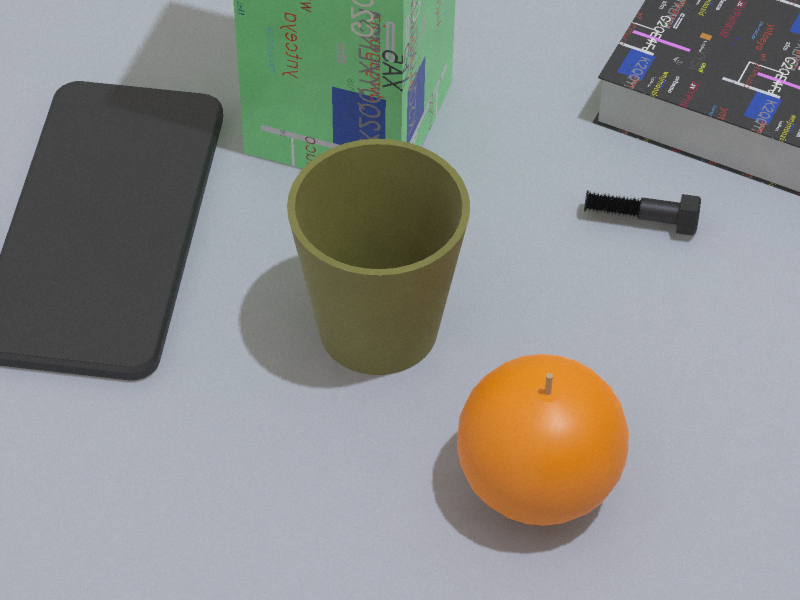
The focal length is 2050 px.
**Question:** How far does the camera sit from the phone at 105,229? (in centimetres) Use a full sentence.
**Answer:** The distance between the camera and the phone at 105,229 comes out to 87.7 centimeters.

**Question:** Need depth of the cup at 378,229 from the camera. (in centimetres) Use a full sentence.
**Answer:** The camera sees the cup at 378,229 at a depth of 84.7 centimeters.

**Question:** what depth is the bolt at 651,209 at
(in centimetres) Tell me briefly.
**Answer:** The depth of the bolt at 651,209 is 88.3 centimeters.

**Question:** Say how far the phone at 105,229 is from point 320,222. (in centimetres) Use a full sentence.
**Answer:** The straight-line distance between the phone at 105,229 and point 320,222 is 10.6 centimeters.

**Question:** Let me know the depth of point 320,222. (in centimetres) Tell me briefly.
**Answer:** Measured from the camera, point 320,222 is 82.8 centimeters away.

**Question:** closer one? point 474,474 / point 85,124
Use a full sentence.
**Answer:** When point 474,474 and point 85,124 are compared by distance to the camera, the closer is point 474,474.

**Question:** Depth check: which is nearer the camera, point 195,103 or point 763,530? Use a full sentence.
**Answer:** When point 195,103 and point 763,530 are compared by distance to the camera, the closer is point 763,530.

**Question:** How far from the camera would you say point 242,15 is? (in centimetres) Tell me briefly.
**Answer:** Point 242,15 has a depth from the camera of 85.0 centimeters.

